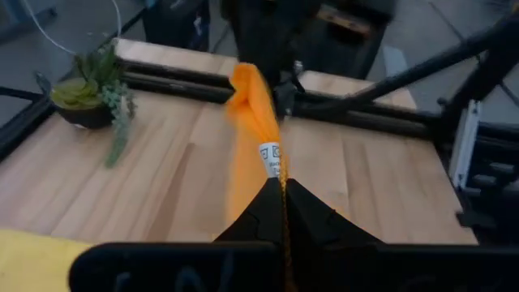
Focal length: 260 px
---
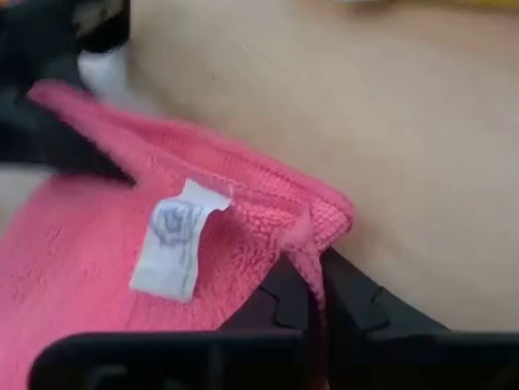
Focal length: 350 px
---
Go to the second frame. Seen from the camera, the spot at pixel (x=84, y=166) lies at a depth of 16.1 centimetres.
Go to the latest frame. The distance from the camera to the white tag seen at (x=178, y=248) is 12.8 centimetres.
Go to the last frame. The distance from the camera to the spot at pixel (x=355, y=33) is 13.7 centimetres.
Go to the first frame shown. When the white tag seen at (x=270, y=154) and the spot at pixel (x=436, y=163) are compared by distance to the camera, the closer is the white tag seen at (x=270, y=154).
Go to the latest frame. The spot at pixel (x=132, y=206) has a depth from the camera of 15.3 centimetres.
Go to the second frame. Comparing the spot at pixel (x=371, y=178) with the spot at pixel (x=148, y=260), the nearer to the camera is the spot at pixel (x=371, y=178).
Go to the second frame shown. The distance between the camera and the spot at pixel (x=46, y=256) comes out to 16.5 centimetres.
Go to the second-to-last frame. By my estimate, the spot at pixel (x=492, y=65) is 41.8 centimetres from the camera.
